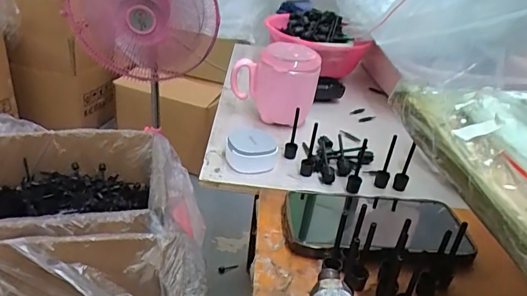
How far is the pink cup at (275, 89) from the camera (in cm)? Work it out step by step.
Edges: (230, 81), (318, 81)
Real size: about 11.8 cm
Size in the image = 318 - 230 = 88 px
Focal length: about 420 px
Distance = focal length * real size / size in the image = 420 * 11.8 / 88 = 56.3 cm
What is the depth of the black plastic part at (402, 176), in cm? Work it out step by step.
Edges: (415, 143), (396, 190)
Real size: about 5.6 cm
Size in the image = sqrt((415 - 396)^2 + (190 - 143)^2) = 51 px
Distance = focal length * real size / size in the image = 420 * 5.6 / 51 = 46.1 cm
